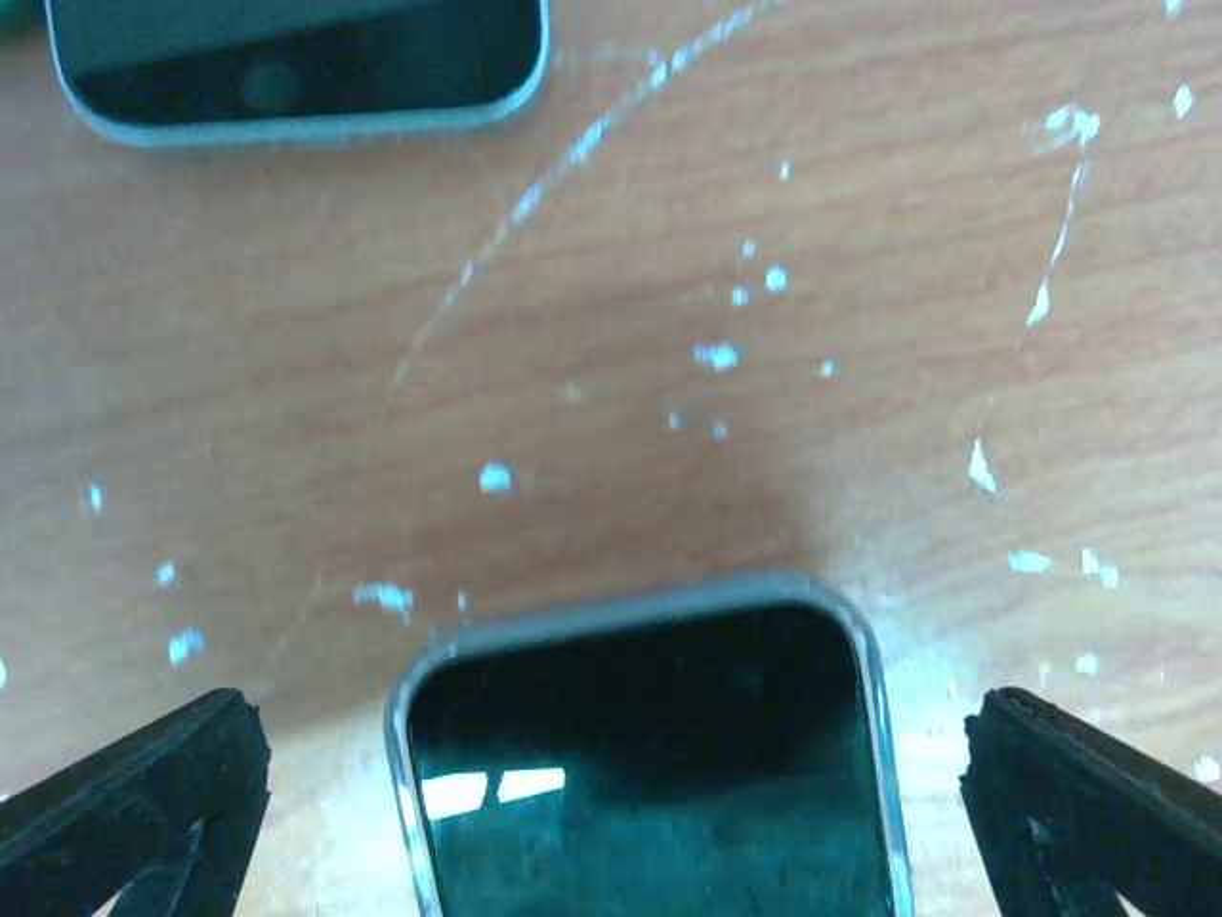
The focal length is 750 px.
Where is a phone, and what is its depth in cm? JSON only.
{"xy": [155, 71], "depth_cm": 10.7}
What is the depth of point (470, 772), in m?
0.112
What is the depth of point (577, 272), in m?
0.119
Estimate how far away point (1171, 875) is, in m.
0.061
